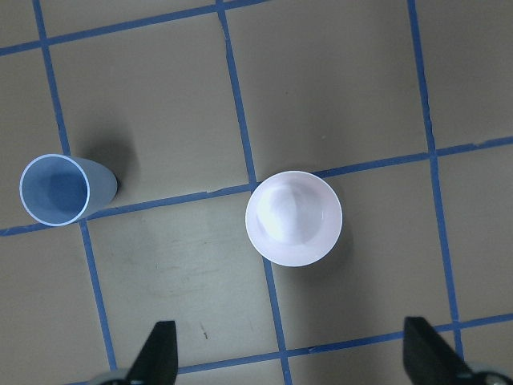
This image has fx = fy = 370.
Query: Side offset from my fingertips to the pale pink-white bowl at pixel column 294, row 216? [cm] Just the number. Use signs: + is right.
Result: 3.3
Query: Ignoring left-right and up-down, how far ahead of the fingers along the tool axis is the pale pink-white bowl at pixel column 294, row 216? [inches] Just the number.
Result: 13.5
